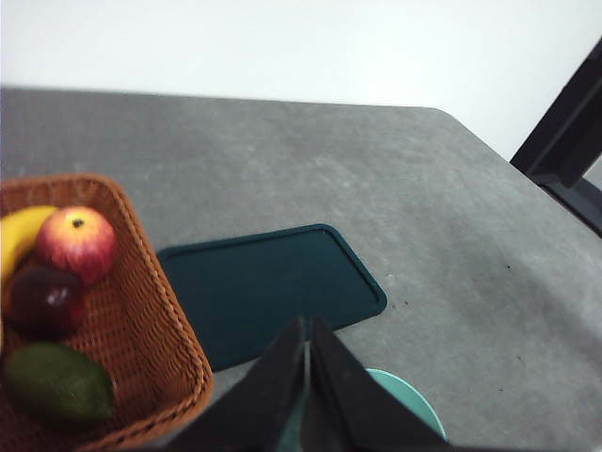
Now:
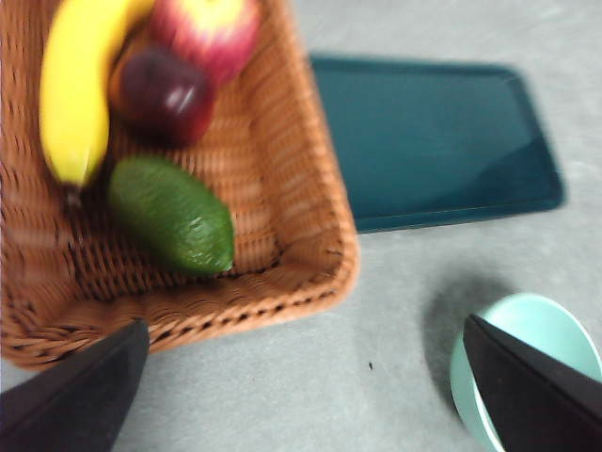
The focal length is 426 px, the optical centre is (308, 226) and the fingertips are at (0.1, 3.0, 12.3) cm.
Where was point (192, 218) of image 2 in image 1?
[71, 377]
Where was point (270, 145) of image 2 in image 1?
[136, 317]
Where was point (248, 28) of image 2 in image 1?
[108, 240]
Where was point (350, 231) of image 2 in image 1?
[200, 357]
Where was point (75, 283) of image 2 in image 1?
out of view
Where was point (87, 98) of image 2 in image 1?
out of view
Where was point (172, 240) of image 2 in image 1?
[55, 397]
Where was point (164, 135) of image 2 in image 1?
[47, 327]
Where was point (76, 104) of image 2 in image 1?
out of view
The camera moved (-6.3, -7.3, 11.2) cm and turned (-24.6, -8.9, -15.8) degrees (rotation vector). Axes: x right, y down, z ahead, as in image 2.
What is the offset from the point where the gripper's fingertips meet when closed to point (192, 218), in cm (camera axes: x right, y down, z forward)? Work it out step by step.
Same point in image 1: (71, 377)
Lens distortion: small
Corrected for the turn = (71, 377) rotated by (24.6, 8.9, 15.8) degrees = (151, 132)
Parallax in y = 132 − 218 = -86 px
Pixels from centre = 132 − 226 = -94 px
Depth = (focal length × move down − pixels from centre × move ahead) / parallax = (426 × (-7.3) − (-94) × 11.2) / (-86) = (-3109.8 − (-1052.8)) / (-86) = -2057 / (-86) = 23.9 cm
Right of the camera = (x − centre x) × depth / focal length = (192 − 308) × 23.9 / 426 = -6.5 cm
Down from the camera = (y − centre y) × depth / focal length = (218 − 226) × 23.9 / 426 = -0.4 cm
From the fingertips = (right, down, depth) − fingertips = (-6.5, -0.4, 23.9) − (0.1, 3.0, 12.3) = (-6.6, -3.4, 11.6) cm
Would closing now pinch that exact spot? no
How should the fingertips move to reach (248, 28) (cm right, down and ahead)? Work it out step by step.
Same point in image 1: (108, 240)
Lens distortion: small
Corrected for the turn = (108, 240) rotated by (24.6, 8.9, 15.8) degrees = (197, 4)
Parallax in x = 197 − 248 = -51 px
Pixels from centre = 197 − 308 = -111 px
Depth = (focal length × move right − pixels from centre × move ahead) / parallax = (426 × (-6.3) − (-111) × 11.2) / (-51) = (-2683.8 − (-1243.2)) / (-51) = -1440.6 / (-51) = 28.2 cm
Right of the camera = (x − centre x) × depth / focal length = (248 − 308) × 28.2 / 426 = -4.0 cm
Down from the camera = (y − centre y) × depth / focal length = (28 − 226) × 28.2 / 426 = -13.1 cm
From the fingertips = (right, down, depth) − fingertips = (-4.0, -13.1, 28.2) − (0.1, 3.0, 12.3) = (-4.1, -16.1, 15.9) cm
Would closing now pinch that exact spot? no
